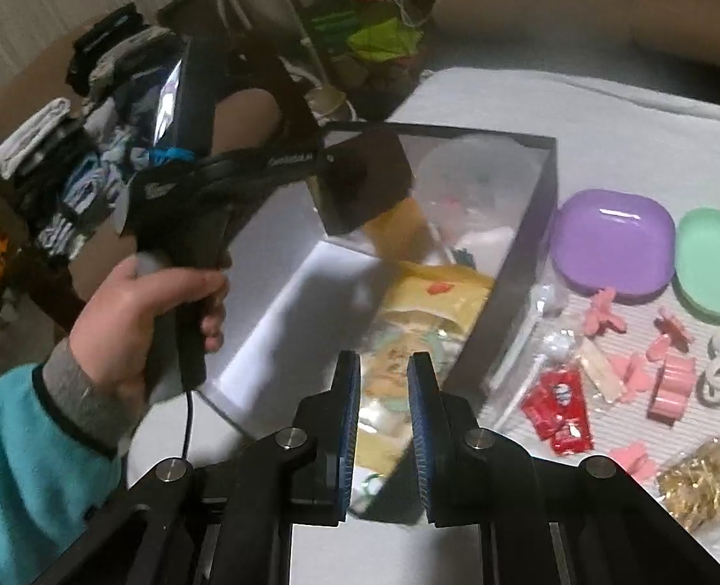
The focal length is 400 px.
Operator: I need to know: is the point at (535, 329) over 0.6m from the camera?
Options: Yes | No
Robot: No
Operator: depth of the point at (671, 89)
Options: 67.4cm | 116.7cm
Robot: 67.4cm
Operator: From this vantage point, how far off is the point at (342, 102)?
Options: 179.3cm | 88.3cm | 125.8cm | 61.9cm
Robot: 125.8cm
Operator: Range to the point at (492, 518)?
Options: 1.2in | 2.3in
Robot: 2.3in
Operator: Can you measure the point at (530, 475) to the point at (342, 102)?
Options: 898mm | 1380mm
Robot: 1380mm
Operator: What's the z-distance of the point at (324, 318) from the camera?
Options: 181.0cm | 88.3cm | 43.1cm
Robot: 43.1cm
